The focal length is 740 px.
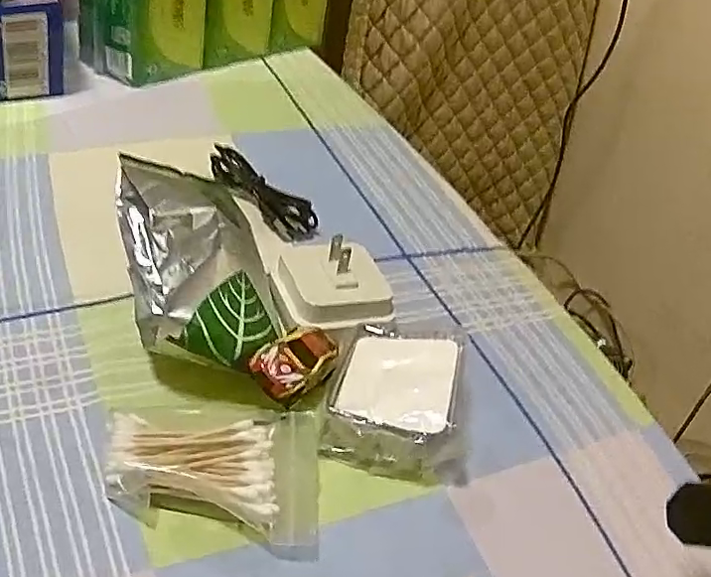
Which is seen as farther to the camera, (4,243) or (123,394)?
(4,243)

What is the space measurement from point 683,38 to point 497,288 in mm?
613

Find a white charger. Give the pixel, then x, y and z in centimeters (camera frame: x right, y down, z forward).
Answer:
[330, 277], at (-1.4, -0.6, 42.2)

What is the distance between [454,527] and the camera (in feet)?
1.117

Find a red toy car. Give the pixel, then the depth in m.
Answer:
(295, 366), 0.358 m

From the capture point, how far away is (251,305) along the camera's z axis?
38.8 cm

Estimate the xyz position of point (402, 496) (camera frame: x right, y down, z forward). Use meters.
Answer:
(0.025, 0.099, 0.350)

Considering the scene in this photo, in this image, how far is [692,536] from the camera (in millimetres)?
193

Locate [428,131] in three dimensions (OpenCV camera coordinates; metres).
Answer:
(0.101, -0.207, 0.964)

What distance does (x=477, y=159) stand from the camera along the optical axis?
102.7cm

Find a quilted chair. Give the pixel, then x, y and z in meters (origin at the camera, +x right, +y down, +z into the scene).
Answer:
(474, 29), at (0.163, -0.332, 0.907)

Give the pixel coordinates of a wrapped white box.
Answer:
[394, 386]

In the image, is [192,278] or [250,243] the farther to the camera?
[250,243]

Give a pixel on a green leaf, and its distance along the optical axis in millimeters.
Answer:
(196, 257), 399 millimeters

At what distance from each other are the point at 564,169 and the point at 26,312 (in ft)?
2.995

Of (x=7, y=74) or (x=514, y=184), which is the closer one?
(x=7, y=74)

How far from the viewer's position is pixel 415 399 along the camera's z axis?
0.351m

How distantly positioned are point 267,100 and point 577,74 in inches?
22.45

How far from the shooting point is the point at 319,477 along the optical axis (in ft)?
1.131

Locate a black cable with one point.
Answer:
(265, 188)

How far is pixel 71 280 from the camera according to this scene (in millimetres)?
417

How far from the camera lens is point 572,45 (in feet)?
3.242

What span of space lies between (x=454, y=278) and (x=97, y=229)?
0.777 feet
